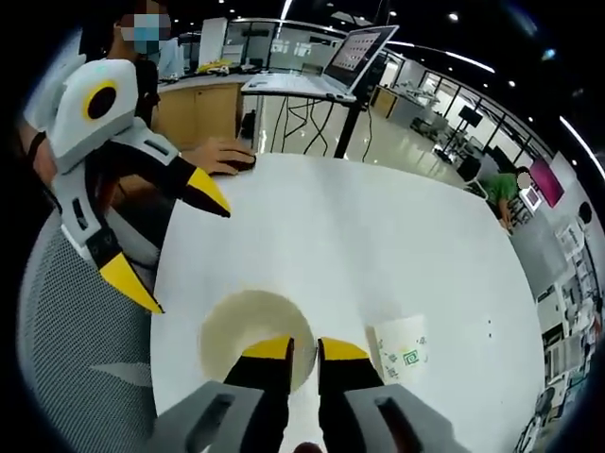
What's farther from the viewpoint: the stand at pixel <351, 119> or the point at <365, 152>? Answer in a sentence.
Seen from the camera, of the stand at pixel <351, 119> and the point at <365, 152> the further one is the point at <365, 152>.
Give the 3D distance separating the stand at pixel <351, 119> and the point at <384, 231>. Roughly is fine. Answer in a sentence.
Between the stand at pixel <351, 119> and the point at <384, 231>, the distance is 424 millimetres.
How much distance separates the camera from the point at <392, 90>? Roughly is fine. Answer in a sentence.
The distance between the lens and the point at <392, 90> is 3327 millimetres.
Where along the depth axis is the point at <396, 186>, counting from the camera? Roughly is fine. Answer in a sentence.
The point at <396, 186> has a depth from the camera of 461 millimetres.
